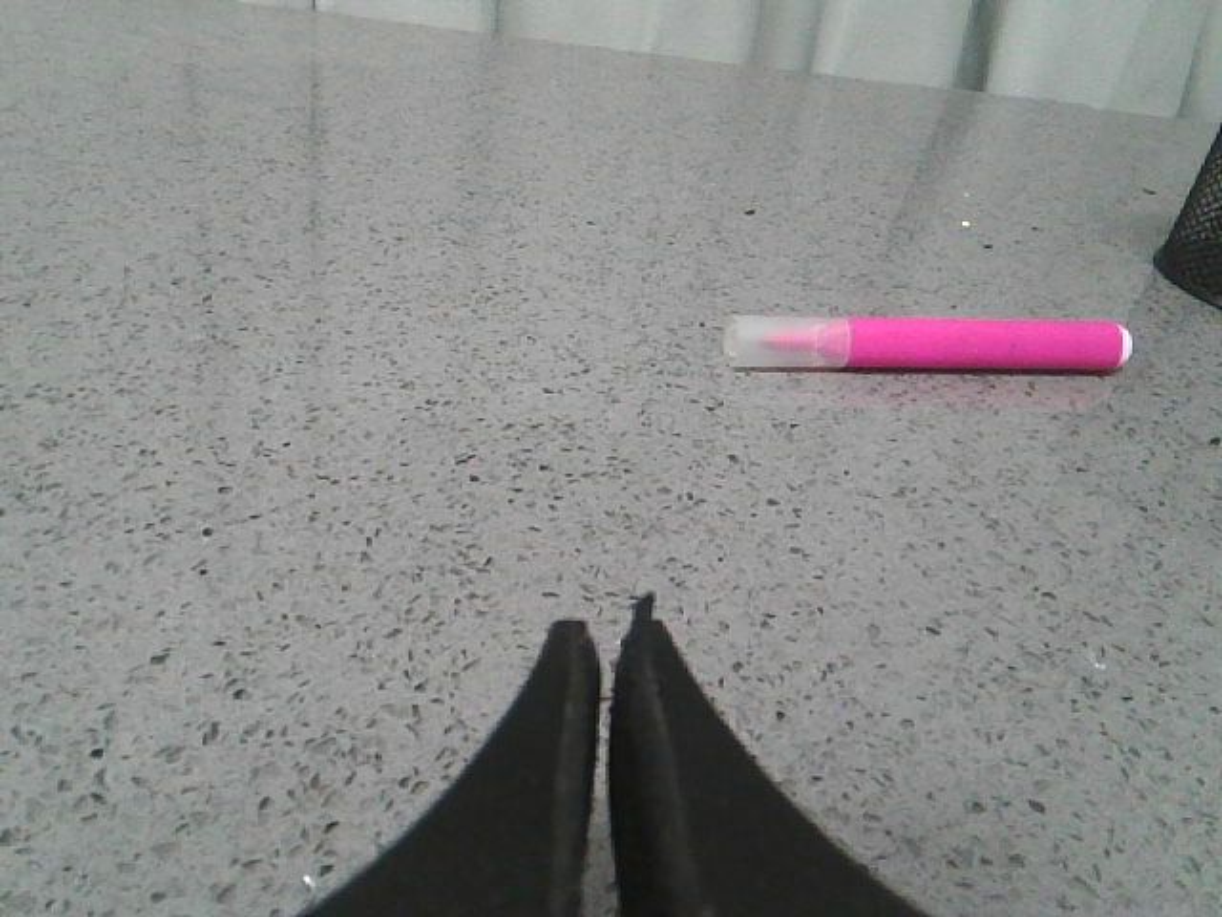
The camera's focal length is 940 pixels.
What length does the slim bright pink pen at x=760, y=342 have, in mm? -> 133 millimetres
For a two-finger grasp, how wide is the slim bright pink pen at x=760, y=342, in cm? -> 1.5 centimetres
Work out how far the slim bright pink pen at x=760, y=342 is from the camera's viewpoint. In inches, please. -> 11.0 inches
